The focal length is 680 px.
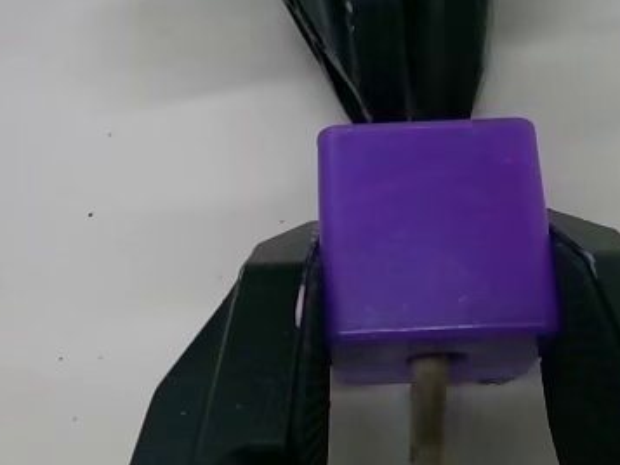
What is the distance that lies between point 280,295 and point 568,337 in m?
0.033

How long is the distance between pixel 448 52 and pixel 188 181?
47 mm

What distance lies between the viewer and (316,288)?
7.8 cm

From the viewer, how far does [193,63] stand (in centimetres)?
12.3

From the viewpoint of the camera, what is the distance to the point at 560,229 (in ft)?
0.269

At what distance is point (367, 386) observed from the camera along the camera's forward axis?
0.096 metres

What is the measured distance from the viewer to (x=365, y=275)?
8.0cm

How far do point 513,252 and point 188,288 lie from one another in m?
0.052

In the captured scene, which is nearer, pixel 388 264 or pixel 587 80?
pixel 388 264

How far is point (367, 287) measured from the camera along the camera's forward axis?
0.080 meters

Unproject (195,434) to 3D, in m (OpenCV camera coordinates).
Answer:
(-0.010, 0.018, 0.062)

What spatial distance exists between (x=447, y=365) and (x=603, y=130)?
5.1 cm

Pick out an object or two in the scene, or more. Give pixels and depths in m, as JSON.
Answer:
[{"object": "purple block", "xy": [435, 233], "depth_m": 0.080}]

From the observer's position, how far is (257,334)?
0.225ft

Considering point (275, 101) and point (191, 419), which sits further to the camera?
point (275, 101)

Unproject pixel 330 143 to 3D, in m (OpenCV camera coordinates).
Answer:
(0.003, -0.011, 0.086)

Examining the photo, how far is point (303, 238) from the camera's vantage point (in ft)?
0.292
